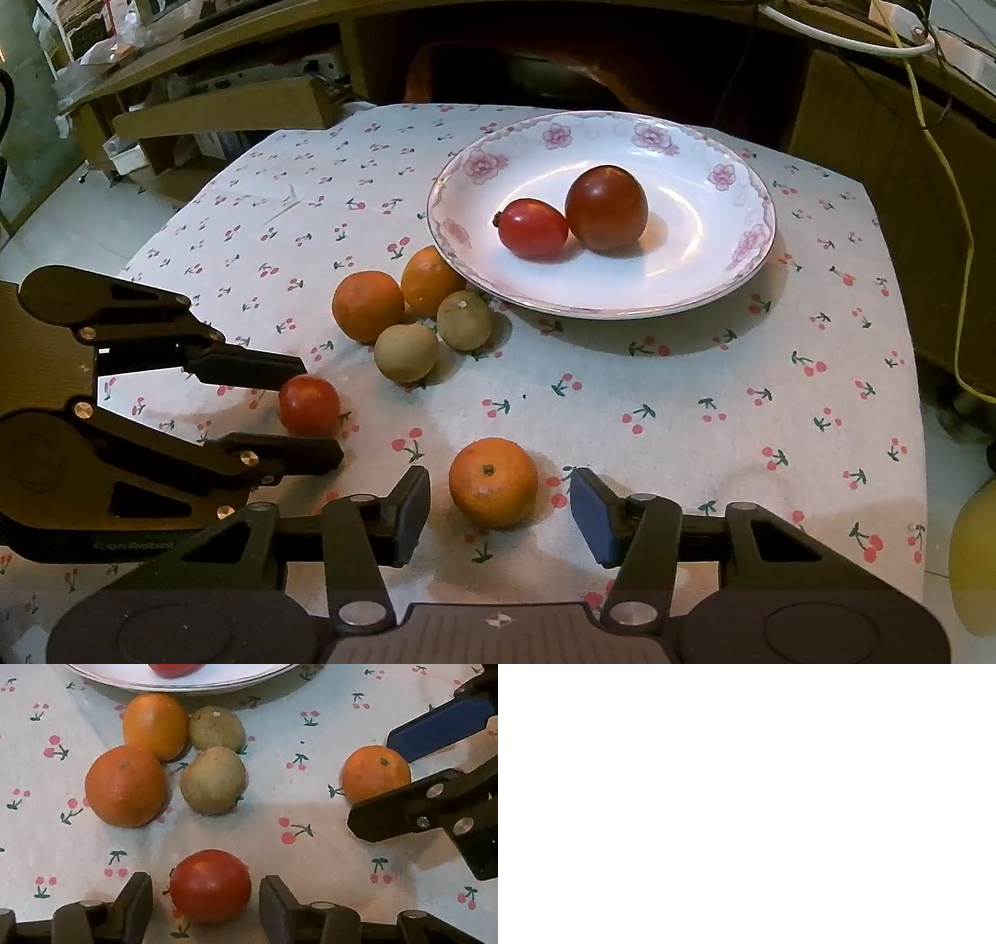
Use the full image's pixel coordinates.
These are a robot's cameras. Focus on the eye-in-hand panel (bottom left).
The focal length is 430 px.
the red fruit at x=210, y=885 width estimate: 29 mm
